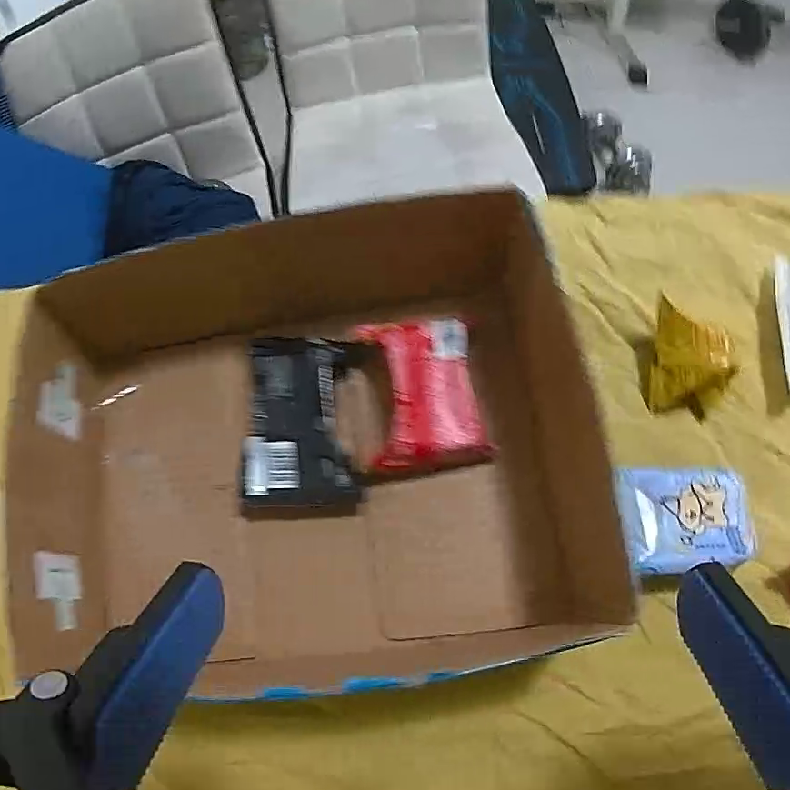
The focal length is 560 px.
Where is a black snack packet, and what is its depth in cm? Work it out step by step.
Position in the image: (293, 440)
Edges: (301, 339), (301, 509)
Apparent size = 509 - 339 = 170 px
Actual size ≈ 11.8 cm
Depth = focal length × actual size / apparent size = 560 × 11.8 / 170 = 38.9 cm
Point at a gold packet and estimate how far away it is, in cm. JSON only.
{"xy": [685, 353], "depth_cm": 37.9}
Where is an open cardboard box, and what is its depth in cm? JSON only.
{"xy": [572, 403], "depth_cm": 30.5}
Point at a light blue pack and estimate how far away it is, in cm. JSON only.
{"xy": [690, 516], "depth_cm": 35.0}
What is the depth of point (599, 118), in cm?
139.0
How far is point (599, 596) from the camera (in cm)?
29.1
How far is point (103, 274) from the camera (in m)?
0.308
